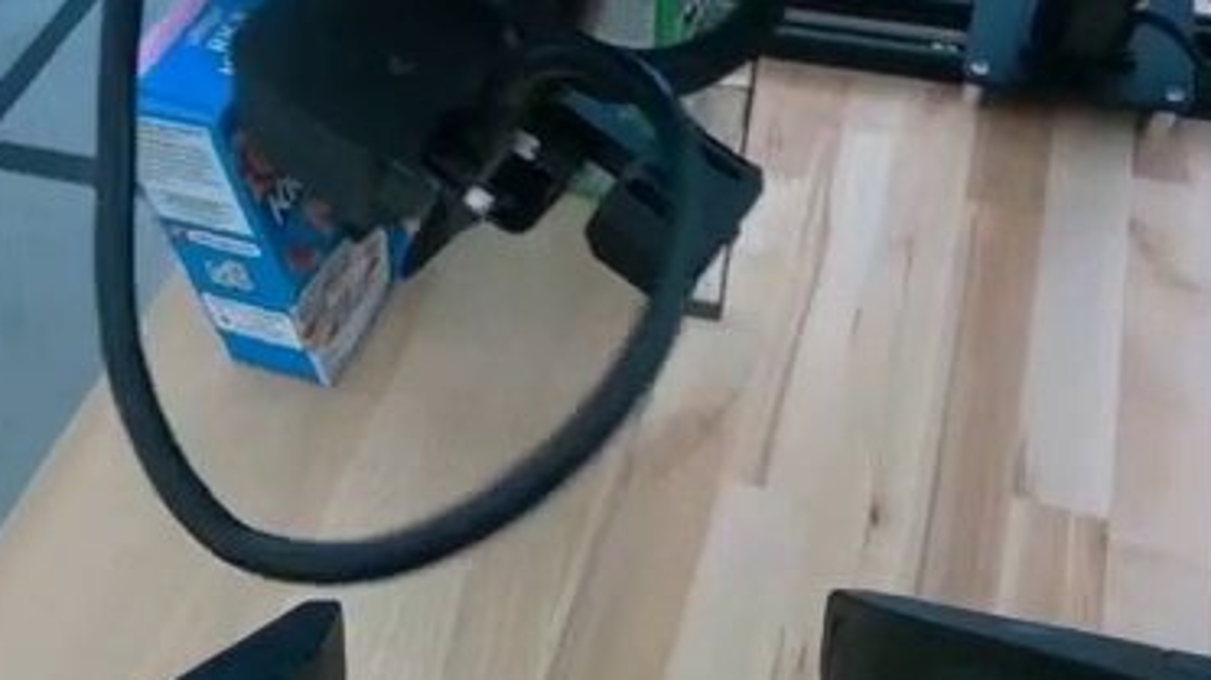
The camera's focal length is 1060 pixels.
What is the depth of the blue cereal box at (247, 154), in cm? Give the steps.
True size ≈ 12.9 cm
Edge pixels: (180, 8), (344, 362)
Size in pixels = √((344 - 180)² + (362 - 8)²) = 390 px
Distance from the camera = focal length × true size / size in pixels = 1060 × 12.9 / 390 = 35.1 cm
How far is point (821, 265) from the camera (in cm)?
58.9
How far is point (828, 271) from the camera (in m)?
0.586
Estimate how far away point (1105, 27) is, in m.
0.604
